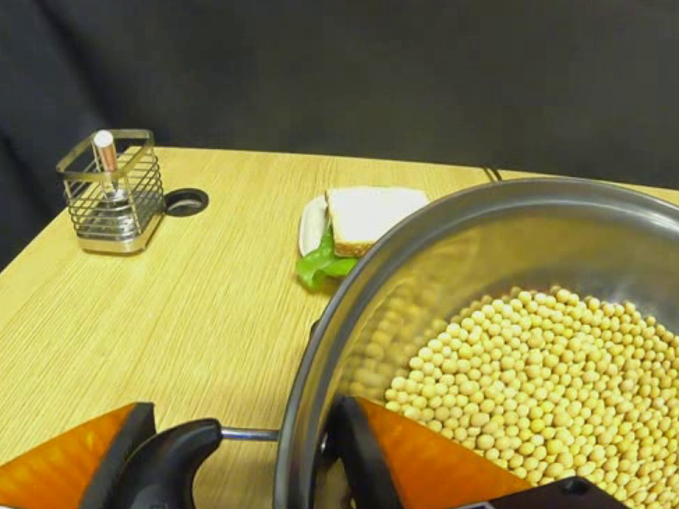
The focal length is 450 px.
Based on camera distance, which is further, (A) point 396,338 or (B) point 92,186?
(B) point 92,186

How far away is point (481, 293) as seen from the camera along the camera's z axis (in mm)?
215

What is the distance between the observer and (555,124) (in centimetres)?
55.1

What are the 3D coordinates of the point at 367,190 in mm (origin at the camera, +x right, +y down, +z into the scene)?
(30, -73, 447)

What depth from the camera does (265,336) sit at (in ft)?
1.04

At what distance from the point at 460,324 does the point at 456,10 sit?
0.45 m

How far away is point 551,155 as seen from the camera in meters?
0.59

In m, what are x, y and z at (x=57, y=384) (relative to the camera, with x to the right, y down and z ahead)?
(-0.184, 0.108, 0.246)

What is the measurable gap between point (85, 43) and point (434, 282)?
2.095 ft

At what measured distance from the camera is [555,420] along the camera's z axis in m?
0.17

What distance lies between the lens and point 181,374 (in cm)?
27.7

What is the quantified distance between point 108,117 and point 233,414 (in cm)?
58.9

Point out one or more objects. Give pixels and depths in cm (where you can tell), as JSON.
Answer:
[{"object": "sandwich", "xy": [360, 218], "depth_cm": 39.4}, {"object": "steel pot", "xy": [570, 226], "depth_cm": 20.6}, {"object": "wire basket", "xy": [106, 194]}, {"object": "wooden table", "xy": [123, 345], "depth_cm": 28.8}]

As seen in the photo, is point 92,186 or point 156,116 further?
point 156,116

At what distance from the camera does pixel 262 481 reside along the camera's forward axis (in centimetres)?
21.9

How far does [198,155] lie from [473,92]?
38.9 centimetres

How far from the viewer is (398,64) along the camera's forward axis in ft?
1.70
